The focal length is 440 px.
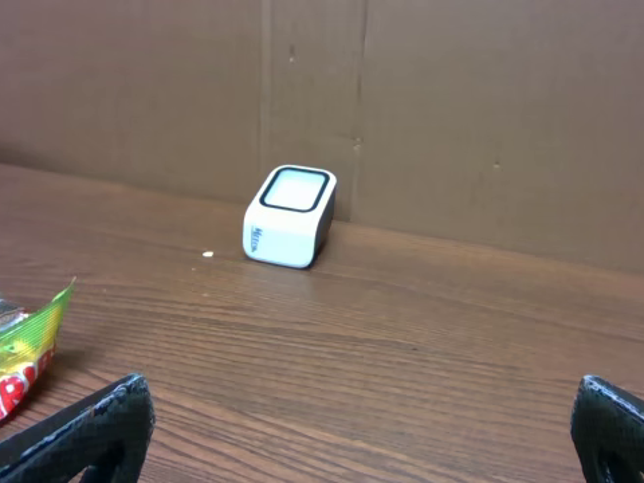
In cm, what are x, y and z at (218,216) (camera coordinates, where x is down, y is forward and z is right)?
(-3.7, 65.9, -15.1)

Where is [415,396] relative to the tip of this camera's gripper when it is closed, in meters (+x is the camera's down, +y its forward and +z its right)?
(0.090, 0.251, 0.067)

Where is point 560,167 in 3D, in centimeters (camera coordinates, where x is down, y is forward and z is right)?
(-9.7, 54.1, 31.1)

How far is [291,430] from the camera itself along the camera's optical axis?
0.314m

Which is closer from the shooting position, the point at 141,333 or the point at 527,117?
the point at 141,333

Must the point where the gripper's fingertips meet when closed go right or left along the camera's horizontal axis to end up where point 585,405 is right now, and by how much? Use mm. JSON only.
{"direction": "right", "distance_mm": 46}

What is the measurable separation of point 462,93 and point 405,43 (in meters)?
0.096

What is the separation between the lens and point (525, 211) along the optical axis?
22.70 inches

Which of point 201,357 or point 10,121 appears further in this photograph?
point 10,121

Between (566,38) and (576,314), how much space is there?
32.2 cm

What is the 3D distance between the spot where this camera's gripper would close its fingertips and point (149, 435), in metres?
0.047

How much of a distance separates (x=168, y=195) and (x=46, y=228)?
18.2 cm

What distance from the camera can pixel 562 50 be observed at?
1.609 feet

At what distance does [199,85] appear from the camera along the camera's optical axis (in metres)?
0.663

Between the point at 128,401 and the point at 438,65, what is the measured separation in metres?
0.553

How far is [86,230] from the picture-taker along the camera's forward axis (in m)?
0.600

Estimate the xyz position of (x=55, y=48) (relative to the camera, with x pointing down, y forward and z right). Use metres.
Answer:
(-0.305, 0.722, -0.420)

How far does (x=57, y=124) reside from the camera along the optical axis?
2.547 ft

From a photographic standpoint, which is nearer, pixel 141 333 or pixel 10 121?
pixel 141 333

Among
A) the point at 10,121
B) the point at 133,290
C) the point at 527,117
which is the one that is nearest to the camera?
the point at 133,290

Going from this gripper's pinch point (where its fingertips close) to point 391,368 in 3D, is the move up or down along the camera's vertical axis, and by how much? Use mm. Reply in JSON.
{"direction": "down", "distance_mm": 76}

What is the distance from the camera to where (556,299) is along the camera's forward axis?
486 millimetres

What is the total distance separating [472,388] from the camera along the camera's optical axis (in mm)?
355

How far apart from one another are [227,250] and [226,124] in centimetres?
21.9

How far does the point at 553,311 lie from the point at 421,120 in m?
0.294

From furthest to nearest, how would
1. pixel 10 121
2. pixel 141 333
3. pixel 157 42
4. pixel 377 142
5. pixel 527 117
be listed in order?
pixel 10 121 > pixel 157 42 > pixel 377 142 > pixel 527 117 > pixel 141 333

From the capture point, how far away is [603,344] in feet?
1.353
